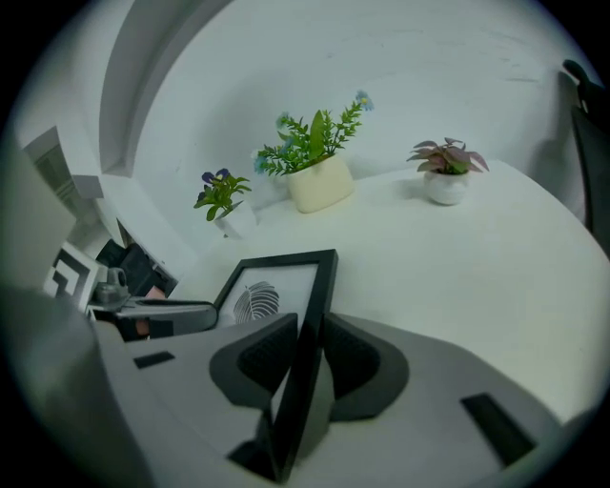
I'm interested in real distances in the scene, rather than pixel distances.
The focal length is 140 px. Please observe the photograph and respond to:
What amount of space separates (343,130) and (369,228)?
183 mm

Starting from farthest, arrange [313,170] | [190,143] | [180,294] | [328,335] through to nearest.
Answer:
1. [190,143]
2. [180,294]
3. [313,170]
4. [328,335]

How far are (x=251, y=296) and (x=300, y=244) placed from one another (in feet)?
0.32

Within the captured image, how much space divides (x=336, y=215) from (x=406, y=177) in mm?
158

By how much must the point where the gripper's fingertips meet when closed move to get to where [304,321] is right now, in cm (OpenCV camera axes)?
(0.2, 1.8, 1.1)

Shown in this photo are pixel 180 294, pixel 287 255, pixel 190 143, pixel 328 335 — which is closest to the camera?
pixel 328 335

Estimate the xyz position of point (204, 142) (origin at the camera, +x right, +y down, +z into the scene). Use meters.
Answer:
(-0.316, -0.298, 0.322)

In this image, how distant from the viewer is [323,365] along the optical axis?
0.09m

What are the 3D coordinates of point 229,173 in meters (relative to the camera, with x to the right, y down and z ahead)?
(-0.160, -0.134, 0.248)

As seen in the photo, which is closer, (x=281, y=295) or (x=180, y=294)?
(x=281, y=295)

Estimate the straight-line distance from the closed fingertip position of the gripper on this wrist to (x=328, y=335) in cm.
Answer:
2.9

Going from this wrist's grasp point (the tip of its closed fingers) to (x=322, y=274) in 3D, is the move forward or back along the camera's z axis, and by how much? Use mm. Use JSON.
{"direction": "forward", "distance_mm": 26}

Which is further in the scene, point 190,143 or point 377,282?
point 190,143

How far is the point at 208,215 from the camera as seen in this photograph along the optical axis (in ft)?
0.80

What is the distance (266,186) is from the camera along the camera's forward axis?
0.39 metres

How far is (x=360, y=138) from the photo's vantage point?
0.25 metres

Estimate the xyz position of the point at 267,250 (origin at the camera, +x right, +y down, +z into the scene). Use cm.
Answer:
(-7.0, 1.4, 23.2)

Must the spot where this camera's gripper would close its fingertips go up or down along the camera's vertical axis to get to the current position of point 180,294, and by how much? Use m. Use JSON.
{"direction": "down", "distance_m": 0.071}

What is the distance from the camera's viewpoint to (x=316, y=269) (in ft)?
0.46

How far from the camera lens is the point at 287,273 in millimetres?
157

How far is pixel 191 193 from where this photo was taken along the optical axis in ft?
1.57

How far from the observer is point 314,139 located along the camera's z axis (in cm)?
21.9

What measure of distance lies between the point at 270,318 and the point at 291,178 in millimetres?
224

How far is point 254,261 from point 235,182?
0.577 feet

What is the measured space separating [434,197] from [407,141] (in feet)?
0.57

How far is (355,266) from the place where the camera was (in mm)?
140

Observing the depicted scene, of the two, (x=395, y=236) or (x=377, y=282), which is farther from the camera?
(x=395, y=236)
